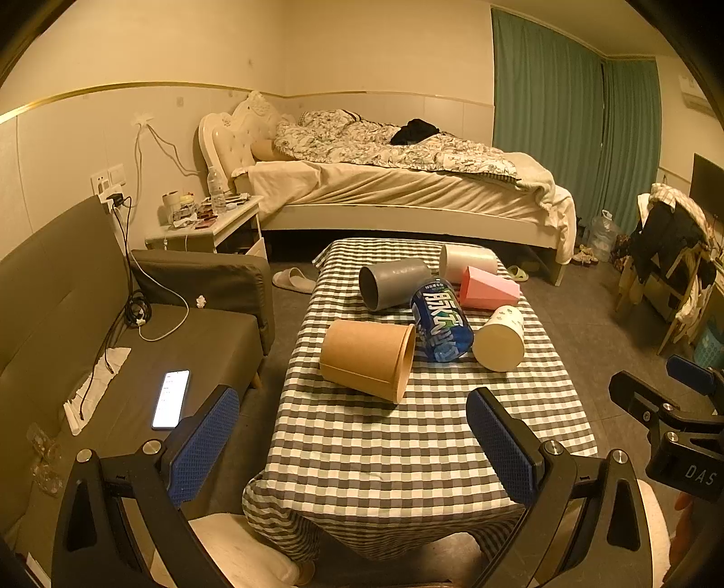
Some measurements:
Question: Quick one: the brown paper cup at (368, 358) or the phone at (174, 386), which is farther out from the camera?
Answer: The phone

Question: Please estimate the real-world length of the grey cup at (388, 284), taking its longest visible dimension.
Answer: 0.115 m

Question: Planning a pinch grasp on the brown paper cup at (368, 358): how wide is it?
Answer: 0.073 m

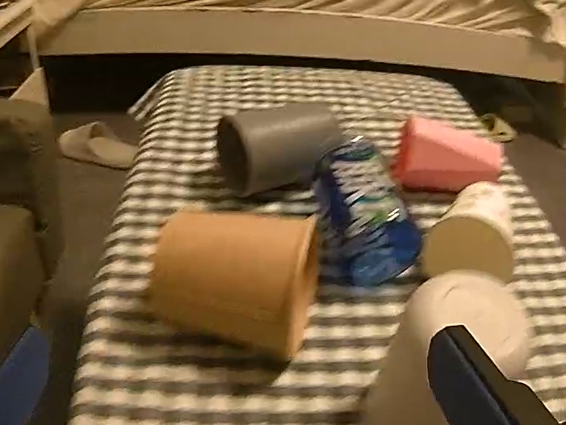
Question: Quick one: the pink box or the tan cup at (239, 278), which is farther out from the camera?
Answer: The pink box

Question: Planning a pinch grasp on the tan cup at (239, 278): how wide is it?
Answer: 0.076 m

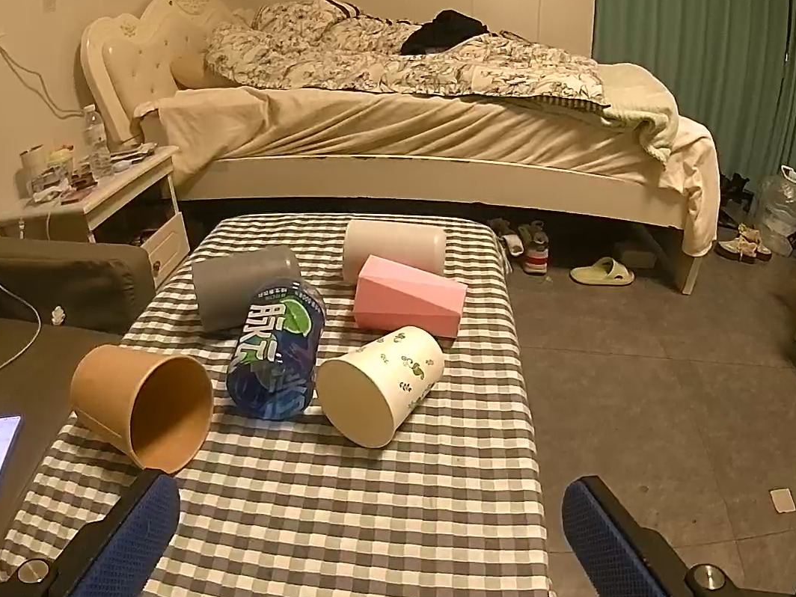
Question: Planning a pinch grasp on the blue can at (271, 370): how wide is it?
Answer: 0.061 m

